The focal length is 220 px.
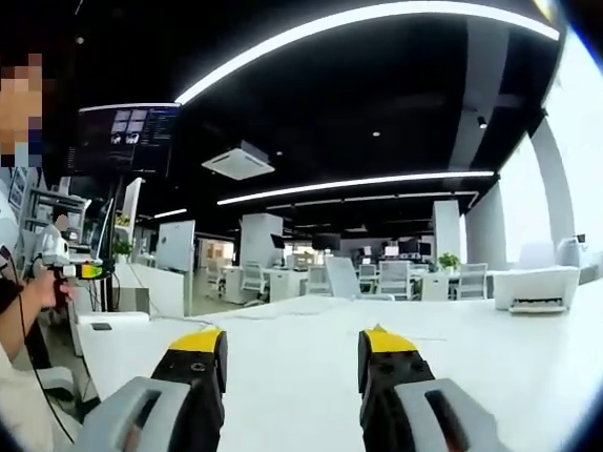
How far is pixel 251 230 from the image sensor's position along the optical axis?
497.5cm

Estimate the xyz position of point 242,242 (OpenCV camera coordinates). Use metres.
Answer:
(-1.359, 0.371, 4.950)

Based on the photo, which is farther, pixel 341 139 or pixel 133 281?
pixel 341 139

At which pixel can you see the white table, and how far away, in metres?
(293,397), 0.240 metres

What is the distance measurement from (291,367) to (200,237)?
490.5cm

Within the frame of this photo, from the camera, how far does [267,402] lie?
22.5cm

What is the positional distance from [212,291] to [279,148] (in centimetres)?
342.2

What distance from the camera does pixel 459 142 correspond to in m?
2.66

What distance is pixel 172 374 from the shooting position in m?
0.06

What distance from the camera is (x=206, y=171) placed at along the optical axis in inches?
156.69

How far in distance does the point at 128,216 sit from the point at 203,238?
6.916 feet

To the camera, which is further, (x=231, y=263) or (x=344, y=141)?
(x=231, y=263)

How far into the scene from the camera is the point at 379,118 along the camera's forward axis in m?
2.54

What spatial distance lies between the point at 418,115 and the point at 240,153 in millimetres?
2584

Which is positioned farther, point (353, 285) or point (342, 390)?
point (353, 285)

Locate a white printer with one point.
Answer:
(540, 289)

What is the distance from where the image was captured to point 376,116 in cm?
251.0

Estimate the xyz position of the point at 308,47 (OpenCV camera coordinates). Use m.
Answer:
(0.084, -1.672, 1.580)

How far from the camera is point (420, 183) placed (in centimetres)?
435.7
